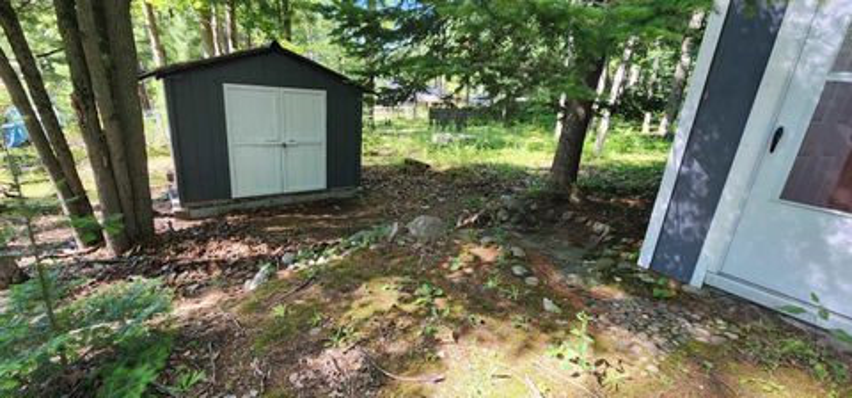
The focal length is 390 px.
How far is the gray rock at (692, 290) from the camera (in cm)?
292.4
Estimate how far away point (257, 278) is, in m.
3.400
